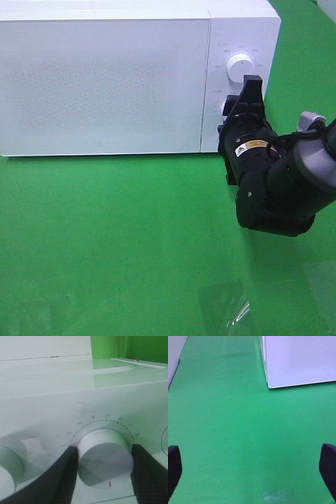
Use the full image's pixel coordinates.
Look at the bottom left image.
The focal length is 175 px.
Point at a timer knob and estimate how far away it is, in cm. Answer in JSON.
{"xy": [103, 466], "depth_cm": 10.8}
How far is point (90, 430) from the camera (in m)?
0.114
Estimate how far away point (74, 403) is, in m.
0.108
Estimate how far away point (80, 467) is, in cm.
10.6
